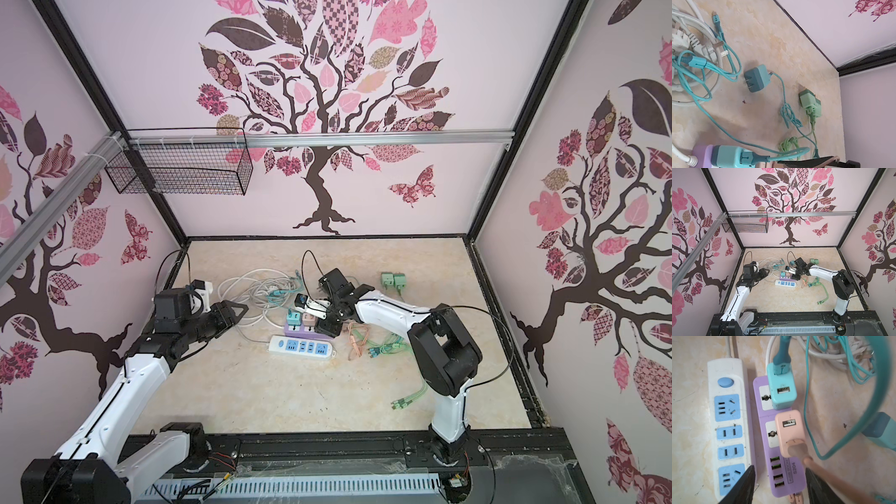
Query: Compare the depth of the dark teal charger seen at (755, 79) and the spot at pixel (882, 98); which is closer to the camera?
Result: the dark teal charger seen at (755, 79)
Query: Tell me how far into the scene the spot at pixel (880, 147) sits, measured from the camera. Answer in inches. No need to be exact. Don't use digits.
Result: thirty-three inches
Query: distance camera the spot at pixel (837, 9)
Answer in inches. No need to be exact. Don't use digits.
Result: twenty-eight inches
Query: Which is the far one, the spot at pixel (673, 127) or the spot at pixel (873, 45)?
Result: the spot at pixel (873, 45)
